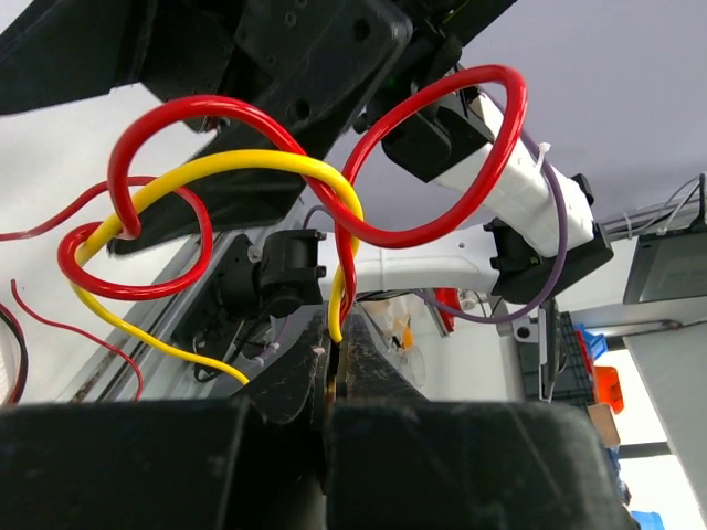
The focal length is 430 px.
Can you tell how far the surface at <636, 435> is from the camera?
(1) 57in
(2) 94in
(2)
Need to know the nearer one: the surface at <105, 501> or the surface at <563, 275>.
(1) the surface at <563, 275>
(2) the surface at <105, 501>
(2)
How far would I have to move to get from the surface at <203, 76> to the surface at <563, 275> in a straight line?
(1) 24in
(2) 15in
(2)
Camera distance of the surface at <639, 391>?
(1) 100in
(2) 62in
(1)
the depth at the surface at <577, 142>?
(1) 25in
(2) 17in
(1)
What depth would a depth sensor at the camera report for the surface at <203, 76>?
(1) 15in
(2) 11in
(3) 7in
(3)
